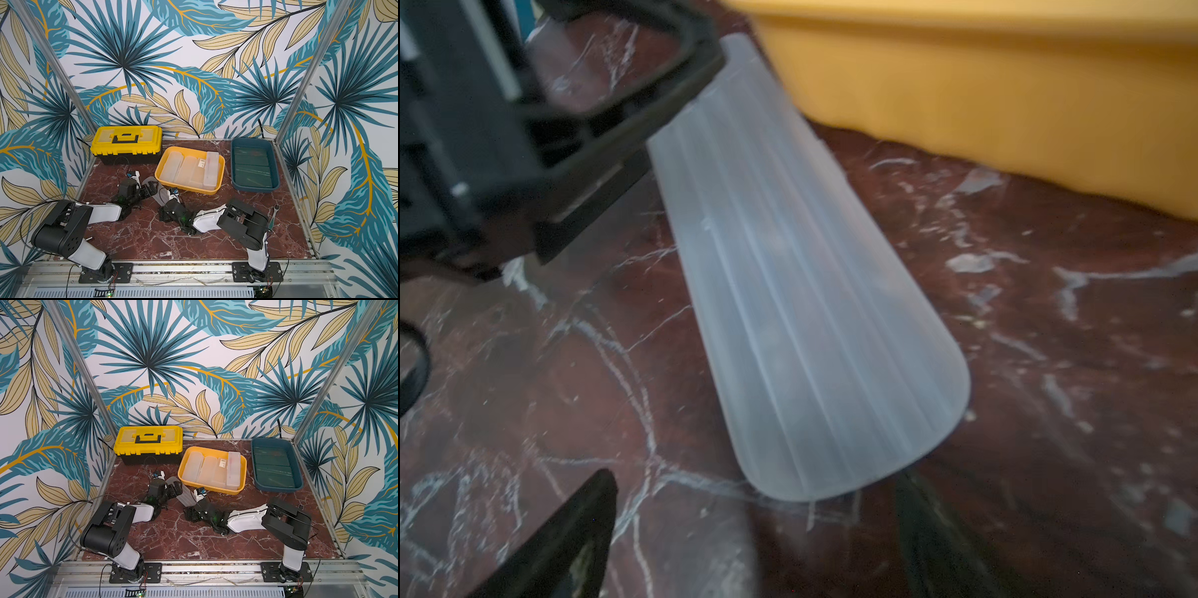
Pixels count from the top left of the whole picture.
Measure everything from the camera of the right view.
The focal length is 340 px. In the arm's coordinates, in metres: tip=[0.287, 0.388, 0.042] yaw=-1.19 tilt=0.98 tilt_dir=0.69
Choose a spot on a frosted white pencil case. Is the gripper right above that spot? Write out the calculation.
Frosted white pencil case: pixel (789, 291)
Spot straight below the gripper: (784, 483)
Gap right in the picture: about 0.006 m
Gap up in the picture: about 0.066 m
Picture right, in the arm's axes = (cos(yaw), sin(yaw)) = (cos(-1.19), sin(-1.19)) = (0.372, -0.928)
Picture up, in the arm's axes = (-sin(yaw), cos(yaw)) = (0.928, 0.372)
Move = gap right * picture right + gap up * picture up = 0.006 * (0.372, -0.928) + 0.066 * (0.928, 0.372) = (0.063, 0.019) m
Goal = tip + move = (0.287, 0.388) + (0.063, 0.019) = (0.350, 0.407) m
Distance to move = sqrt(0.063^2 + 0.019^2) = 0.066 m
Lined up (within 0.02 m)? 0.066 >= 0.02, so no
